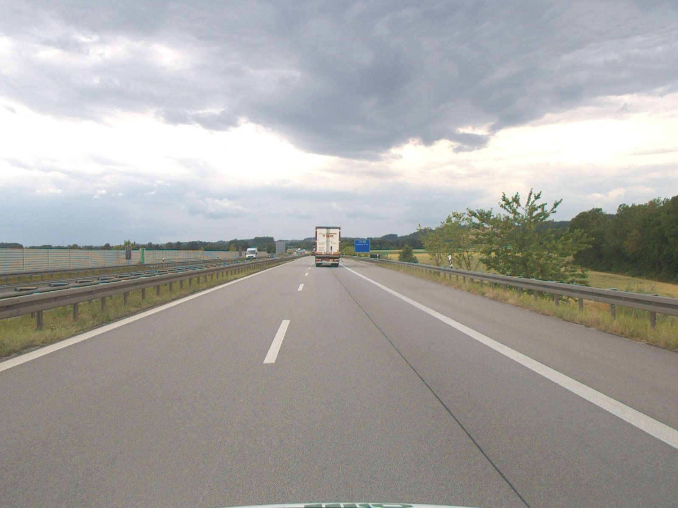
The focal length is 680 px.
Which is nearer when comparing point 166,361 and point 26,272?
point 166,361

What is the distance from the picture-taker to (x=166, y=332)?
12.8m

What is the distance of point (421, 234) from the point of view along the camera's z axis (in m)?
74.3

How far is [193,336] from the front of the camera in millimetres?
12223

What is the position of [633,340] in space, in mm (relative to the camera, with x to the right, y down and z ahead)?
(5200, 1468, 12223)

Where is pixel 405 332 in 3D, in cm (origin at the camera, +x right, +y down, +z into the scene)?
(127, 144, 1310)

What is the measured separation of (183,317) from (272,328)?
3.03 metres

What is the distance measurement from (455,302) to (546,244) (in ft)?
57.3

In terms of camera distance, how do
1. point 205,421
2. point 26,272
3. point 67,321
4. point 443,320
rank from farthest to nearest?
1. point 26,272
2. point 443,320
3. point 67,321
4. point 205,421

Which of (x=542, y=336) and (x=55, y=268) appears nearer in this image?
(x=542, y=336)

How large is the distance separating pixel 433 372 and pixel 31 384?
4.84 m

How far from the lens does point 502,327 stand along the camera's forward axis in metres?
14.3

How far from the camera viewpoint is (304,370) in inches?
351

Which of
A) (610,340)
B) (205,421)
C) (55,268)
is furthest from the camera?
(55,268)

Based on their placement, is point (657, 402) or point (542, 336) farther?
point (542, 336)

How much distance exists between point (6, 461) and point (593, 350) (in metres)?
8.89

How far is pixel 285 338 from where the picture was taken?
12.0 metres

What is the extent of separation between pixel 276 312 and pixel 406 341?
19.9 feet

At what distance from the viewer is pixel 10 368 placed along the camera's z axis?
8865mm

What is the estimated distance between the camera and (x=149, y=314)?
53.8 feet

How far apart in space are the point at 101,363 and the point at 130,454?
4339mm

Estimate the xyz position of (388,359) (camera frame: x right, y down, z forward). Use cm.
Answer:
(71, 144, 985)

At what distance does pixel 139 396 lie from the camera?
284 inches
